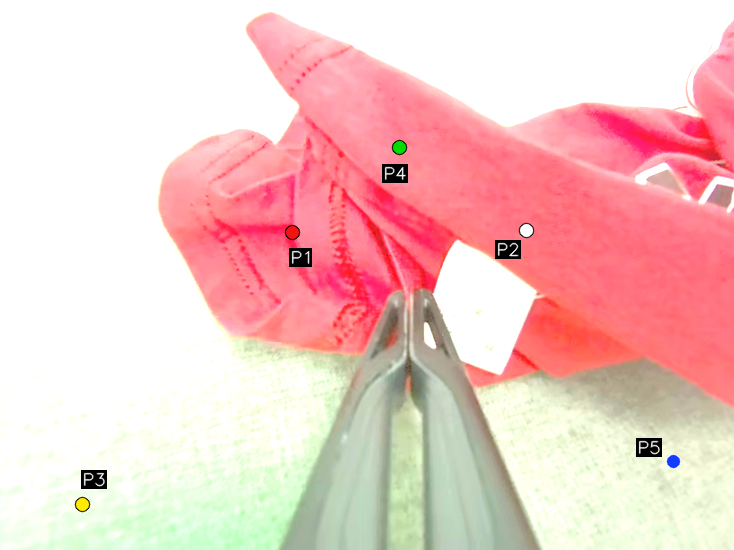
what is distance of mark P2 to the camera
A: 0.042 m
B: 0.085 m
B
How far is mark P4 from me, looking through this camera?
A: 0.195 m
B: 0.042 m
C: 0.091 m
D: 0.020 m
C
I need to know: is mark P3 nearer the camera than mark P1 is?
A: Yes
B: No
A
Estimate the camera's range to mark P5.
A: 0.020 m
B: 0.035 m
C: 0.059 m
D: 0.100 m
D
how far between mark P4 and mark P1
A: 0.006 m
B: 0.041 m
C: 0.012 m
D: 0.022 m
B
